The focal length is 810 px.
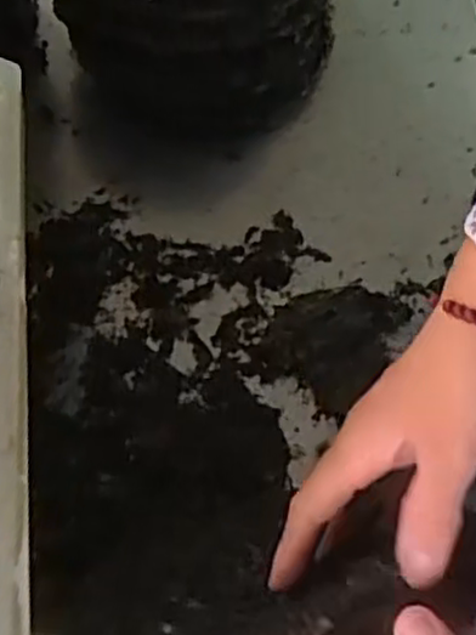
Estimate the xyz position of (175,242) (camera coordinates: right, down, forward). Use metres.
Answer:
(-0.047, -0.057, 0.613)

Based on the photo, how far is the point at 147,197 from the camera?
632mm

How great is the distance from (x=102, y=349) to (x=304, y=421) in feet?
0.486

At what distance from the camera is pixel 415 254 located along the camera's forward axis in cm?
61.9

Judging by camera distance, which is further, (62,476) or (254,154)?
(254,154)

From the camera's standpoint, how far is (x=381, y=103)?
676mm

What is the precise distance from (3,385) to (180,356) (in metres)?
0.224

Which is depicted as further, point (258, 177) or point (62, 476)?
point (258, 177)

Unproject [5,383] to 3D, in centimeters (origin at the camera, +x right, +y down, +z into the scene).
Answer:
(-10.1, 2.7, 36.9)

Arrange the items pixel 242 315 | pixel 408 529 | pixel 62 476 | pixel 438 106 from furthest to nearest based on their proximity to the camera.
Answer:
pixel 438 106
pixel 242 315
pixel 62 476
pixel 408 529

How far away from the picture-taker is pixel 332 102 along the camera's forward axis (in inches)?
26.42

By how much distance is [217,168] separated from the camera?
651mm

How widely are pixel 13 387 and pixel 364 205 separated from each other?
0.351 meters

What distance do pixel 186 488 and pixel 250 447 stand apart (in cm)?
5.0

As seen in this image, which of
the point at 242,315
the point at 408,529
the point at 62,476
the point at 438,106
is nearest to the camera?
the point at 408,529

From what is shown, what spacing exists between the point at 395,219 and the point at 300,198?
0.249 feet

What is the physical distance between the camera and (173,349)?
23.04 inches

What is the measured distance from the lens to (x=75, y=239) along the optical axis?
0.611 metres

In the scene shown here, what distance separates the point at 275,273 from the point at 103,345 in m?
0.133

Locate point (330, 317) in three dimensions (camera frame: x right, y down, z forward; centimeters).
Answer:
(6.5, -0.1, 58.0)

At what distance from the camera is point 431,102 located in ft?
2.214

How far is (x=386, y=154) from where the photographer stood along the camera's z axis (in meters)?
0.656

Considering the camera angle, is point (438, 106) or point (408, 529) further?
point (438, 106)
